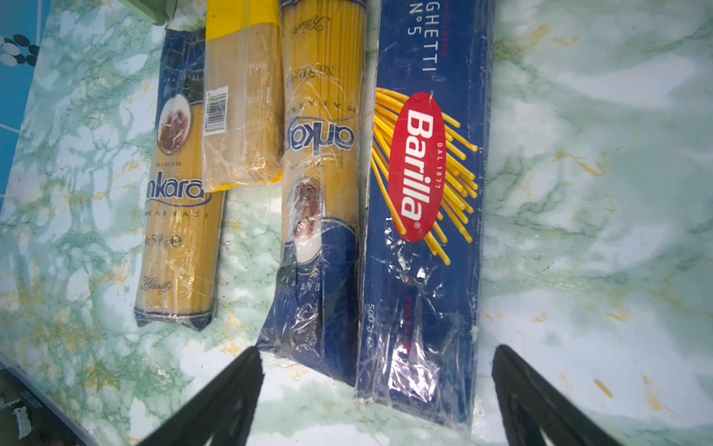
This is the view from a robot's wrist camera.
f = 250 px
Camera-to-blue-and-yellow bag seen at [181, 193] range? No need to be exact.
9 in
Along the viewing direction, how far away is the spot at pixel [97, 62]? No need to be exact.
13 in
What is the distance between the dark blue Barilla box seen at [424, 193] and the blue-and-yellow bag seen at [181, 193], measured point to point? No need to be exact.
9 in
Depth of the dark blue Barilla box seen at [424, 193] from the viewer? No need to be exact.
6 in
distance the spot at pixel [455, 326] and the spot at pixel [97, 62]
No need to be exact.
21 in
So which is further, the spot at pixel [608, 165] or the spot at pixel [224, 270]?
the spot at pixel [224, 270]
